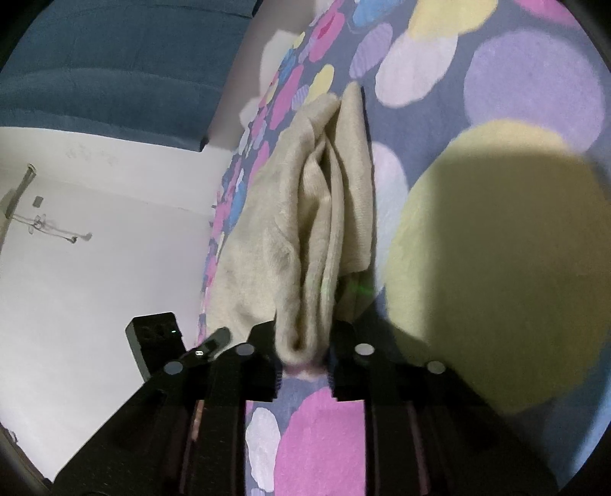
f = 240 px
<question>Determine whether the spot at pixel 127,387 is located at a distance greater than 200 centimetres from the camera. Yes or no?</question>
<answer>No.</answer>
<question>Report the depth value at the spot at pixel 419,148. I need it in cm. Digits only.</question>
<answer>9.8</answer>
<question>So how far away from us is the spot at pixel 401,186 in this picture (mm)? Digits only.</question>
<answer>104</answer>
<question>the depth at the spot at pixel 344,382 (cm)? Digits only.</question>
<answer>6.7</answer>
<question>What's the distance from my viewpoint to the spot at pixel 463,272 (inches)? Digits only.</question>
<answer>2.7</answer>
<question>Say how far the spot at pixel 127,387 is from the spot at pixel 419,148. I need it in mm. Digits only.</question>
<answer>1481</answer>
